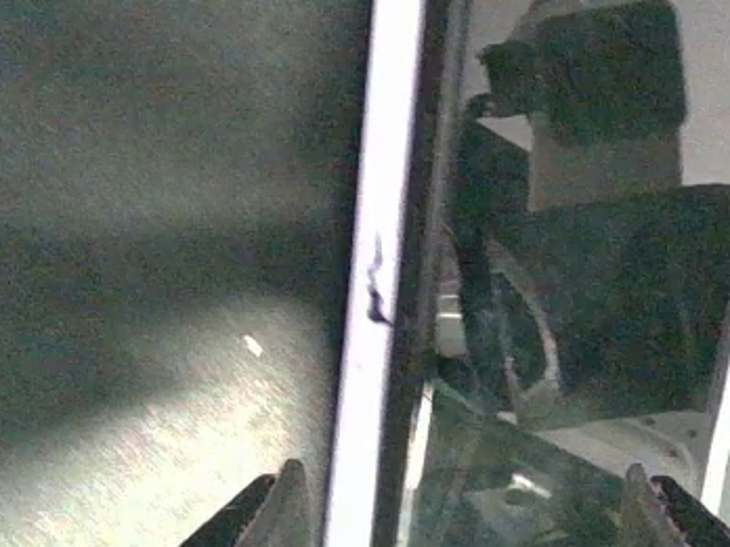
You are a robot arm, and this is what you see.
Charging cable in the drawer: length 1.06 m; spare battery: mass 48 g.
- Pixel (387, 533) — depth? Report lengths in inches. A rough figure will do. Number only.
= 5
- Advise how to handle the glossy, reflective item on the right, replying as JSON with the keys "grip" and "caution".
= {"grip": "hold it gently by its edges", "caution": "avoid scratching or pressing hard on the shiny face"}
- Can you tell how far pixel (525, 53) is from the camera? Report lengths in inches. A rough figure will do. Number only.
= 5
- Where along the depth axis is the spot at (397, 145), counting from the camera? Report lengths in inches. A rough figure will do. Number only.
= 5
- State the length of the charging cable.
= 1.06 m
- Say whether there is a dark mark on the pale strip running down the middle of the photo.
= Yes, the pale strip has a dark mark on it.
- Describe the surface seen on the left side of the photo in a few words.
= A plain, dark grey-green surface
